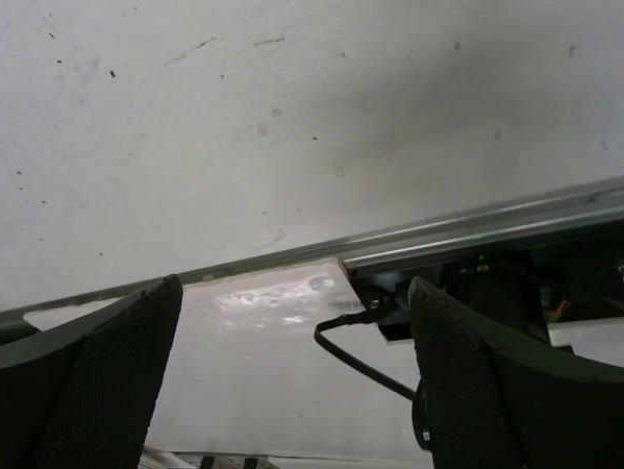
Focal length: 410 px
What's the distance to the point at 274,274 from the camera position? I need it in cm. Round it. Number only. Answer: 34
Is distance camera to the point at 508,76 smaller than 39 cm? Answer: yes
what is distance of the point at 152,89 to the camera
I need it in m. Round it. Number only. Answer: 0.24
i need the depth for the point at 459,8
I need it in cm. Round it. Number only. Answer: 18
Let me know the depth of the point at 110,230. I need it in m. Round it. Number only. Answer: 0.34
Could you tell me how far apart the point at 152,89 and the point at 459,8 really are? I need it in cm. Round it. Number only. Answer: 17
